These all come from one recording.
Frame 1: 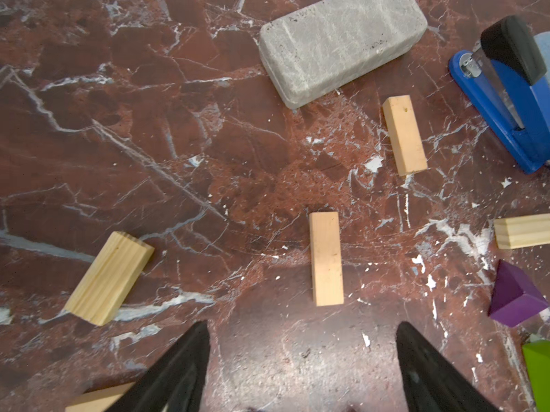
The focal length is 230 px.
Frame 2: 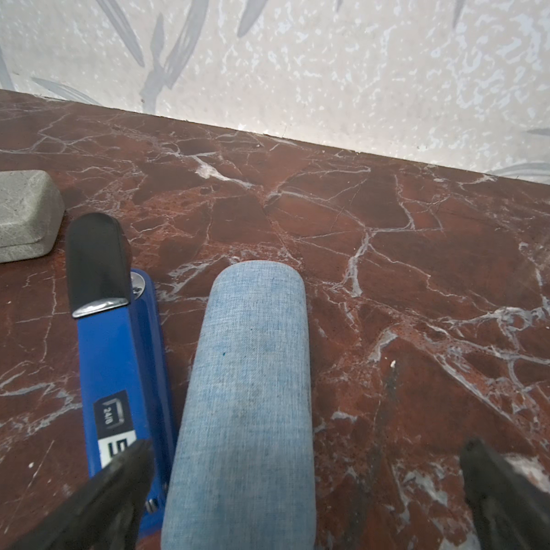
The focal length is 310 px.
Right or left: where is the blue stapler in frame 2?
Left.
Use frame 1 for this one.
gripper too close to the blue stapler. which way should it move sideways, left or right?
Left.
